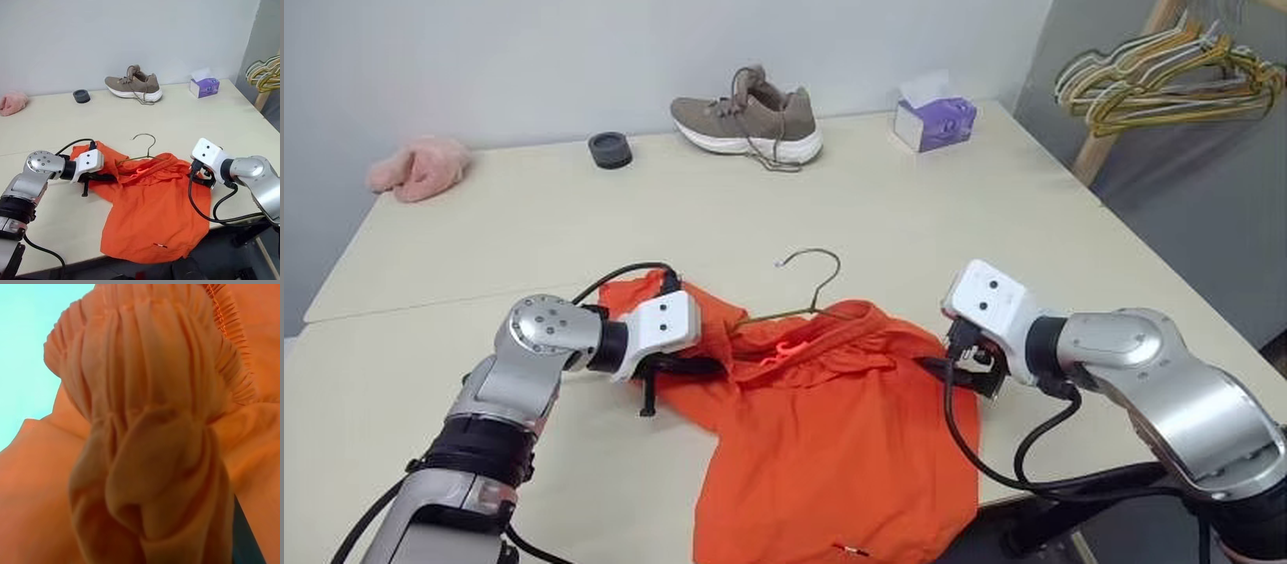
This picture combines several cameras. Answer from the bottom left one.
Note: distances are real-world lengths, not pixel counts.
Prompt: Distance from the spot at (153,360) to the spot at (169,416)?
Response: 2.0 cm

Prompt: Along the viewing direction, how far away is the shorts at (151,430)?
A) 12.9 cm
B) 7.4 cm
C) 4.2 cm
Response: B)

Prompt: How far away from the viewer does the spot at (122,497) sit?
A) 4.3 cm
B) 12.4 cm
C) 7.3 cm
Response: C)

